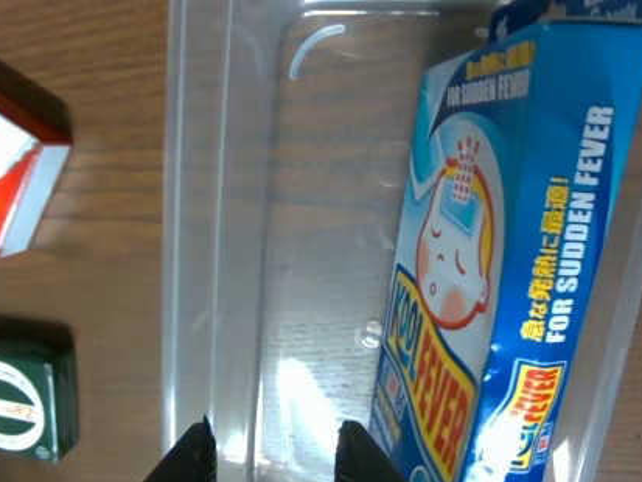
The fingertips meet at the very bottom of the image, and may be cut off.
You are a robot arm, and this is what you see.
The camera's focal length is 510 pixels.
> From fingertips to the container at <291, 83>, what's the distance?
18.4 cm
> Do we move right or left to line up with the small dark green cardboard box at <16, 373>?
left
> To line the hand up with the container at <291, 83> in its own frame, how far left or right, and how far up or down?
right by 0.6 cm; up by 5.6 cm
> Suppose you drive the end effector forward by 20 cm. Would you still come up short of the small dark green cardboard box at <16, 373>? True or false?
false
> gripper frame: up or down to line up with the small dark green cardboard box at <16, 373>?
down
